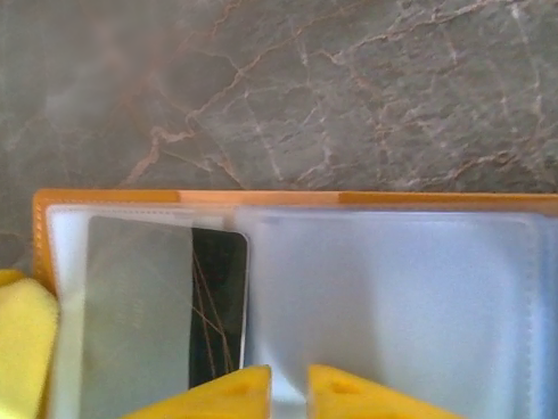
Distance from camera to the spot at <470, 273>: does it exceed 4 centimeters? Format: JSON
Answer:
{"answer": true}
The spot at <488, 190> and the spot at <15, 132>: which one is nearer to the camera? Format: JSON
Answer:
{"answer": "spot at <488, 190>"}
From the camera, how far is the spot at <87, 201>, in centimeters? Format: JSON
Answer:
{"answer_cm": 13.0}
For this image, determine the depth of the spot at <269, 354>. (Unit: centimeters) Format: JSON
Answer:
{"answer_cm": 9.9}
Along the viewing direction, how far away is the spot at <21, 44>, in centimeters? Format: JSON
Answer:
{"answer_cm": 14.5}
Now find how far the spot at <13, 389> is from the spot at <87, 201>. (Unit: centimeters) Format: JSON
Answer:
{"answer_cm": 5.2}
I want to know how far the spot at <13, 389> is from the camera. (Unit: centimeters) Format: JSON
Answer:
{"answer_cm": 11.2}
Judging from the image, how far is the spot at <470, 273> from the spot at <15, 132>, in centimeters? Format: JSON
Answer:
{"answer_cm": 14.4}
